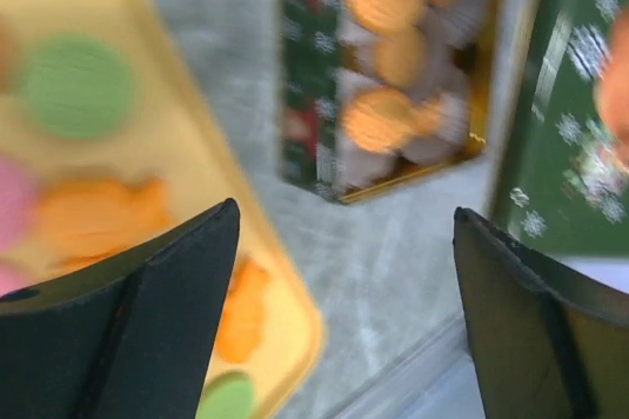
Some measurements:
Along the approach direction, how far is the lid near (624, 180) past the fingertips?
Approx. 4.0 cm.
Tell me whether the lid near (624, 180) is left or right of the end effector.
Right.
